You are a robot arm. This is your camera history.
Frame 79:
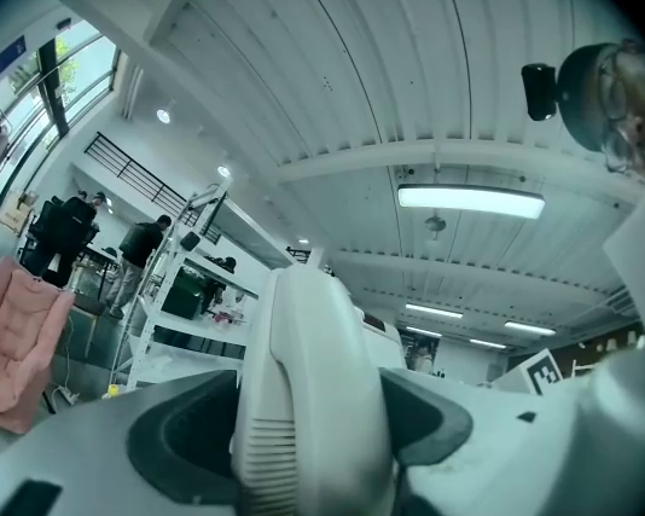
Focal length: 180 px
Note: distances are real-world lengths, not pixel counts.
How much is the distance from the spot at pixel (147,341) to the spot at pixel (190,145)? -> 7.32m
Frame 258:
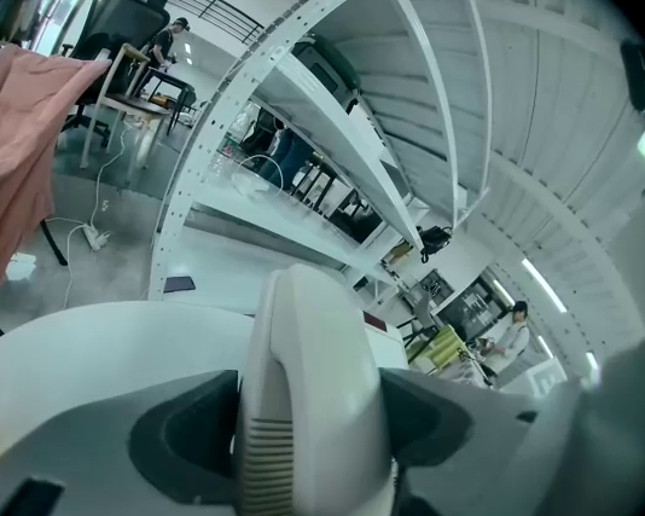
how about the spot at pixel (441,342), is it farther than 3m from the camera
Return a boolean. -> False
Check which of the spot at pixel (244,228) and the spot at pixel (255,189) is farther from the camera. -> The spot at pixel (244,228)
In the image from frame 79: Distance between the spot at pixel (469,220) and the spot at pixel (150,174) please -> 8.34m
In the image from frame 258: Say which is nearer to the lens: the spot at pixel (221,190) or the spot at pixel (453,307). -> The spot at pixel (221,190)
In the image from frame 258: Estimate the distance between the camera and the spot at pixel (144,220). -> 0.77m
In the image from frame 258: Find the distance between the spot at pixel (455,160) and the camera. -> 0.87m
